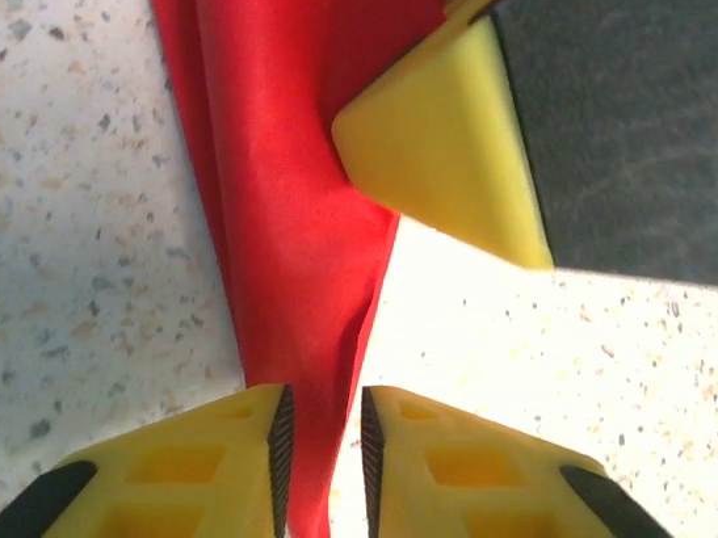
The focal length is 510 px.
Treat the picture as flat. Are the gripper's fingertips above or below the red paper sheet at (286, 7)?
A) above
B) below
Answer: B
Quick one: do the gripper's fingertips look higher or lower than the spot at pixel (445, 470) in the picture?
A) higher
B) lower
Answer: A
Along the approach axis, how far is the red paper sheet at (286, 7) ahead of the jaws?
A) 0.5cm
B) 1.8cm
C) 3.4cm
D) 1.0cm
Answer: C
